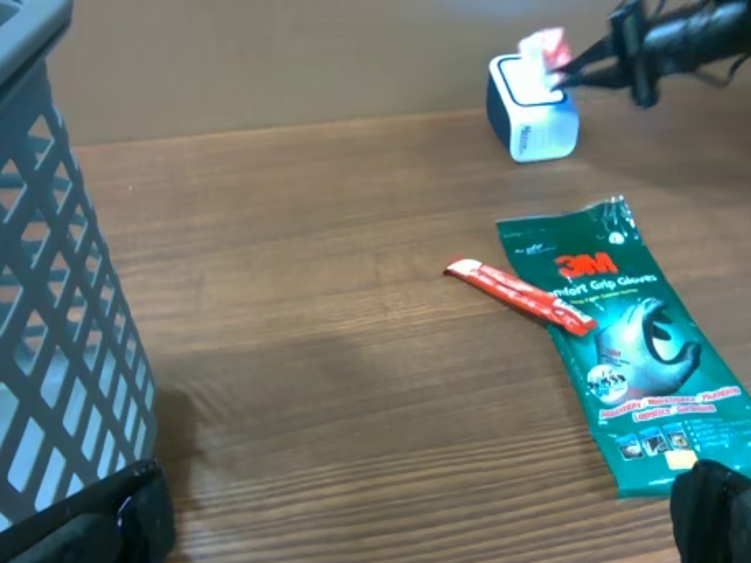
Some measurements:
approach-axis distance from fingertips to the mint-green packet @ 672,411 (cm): 24.2
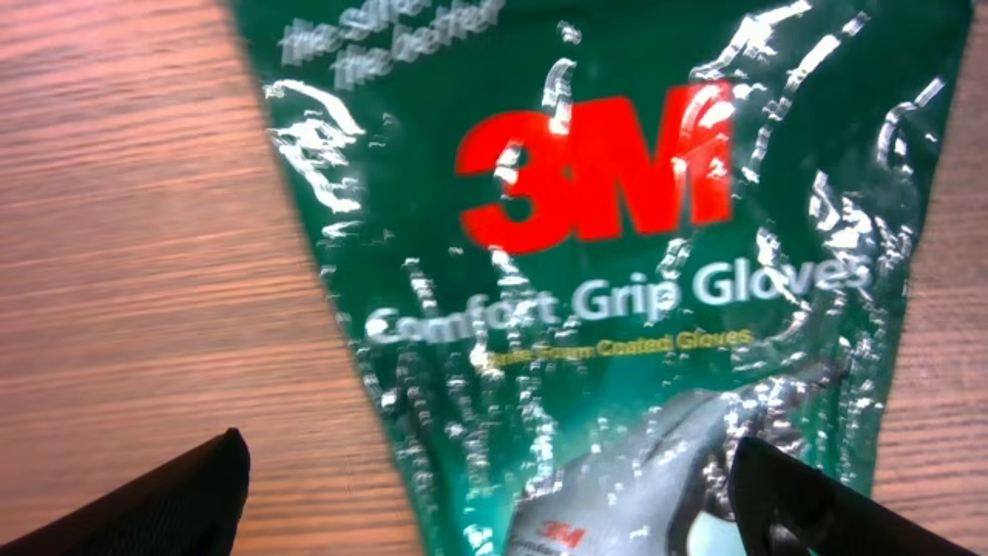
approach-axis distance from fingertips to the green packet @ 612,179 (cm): 4.2
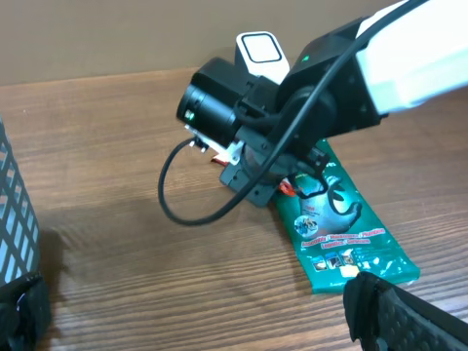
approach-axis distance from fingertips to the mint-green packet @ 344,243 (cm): 24.2
